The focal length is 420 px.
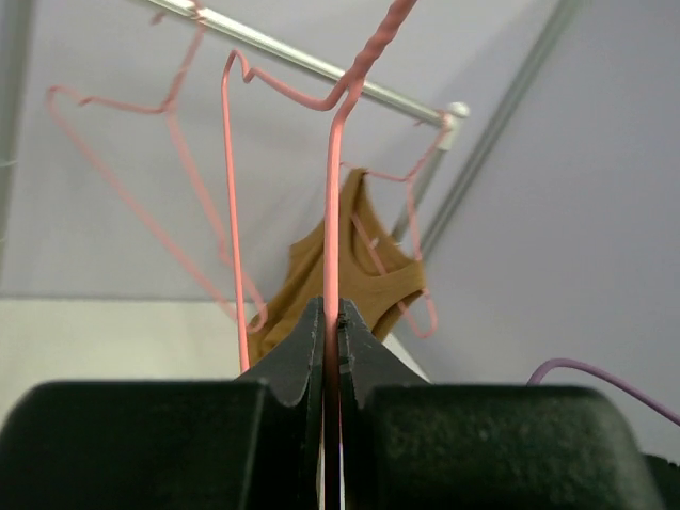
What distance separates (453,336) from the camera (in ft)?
3.246

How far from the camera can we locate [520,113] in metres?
0.902

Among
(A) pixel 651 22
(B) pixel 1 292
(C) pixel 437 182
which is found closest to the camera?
(B) pixel 1 292

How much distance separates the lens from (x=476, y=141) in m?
0.951

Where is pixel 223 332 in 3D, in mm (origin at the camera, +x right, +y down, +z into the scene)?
(-223, 148, 794)

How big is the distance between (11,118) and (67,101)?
240mm

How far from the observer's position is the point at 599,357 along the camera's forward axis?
73.7 centimetres

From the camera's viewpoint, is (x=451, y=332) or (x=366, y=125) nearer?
(x=366, y=125)

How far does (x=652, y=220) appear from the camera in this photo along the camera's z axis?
693 millimetres

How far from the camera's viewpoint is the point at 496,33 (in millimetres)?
801

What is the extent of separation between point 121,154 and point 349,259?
378 millimetres

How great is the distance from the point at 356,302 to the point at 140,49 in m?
0.455

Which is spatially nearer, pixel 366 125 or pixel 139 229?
pixel 139 229

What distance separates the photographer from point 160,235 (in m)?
0.703

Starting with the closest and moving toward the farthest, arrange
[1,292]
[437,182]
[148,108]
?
[148,108] < [1,292] < [437,182]

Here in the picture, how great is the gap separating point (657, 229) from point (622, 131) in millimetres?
189

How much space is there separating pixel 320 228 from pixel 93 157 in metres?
0.366

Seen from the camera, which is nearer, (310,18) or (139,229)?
(310,18)

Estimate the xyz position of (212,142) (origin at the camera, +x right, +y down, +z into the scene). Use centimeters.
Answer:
(-20.4, -18.1, 66.9)

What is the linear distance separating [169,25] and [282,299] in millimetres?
469

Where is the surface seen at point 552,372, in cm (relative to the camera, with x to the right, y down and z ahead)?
(41.4, 23.0, 80.0)

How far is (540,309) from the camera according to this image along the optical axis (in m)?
0.829

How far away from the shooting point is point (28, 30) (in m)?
0.314
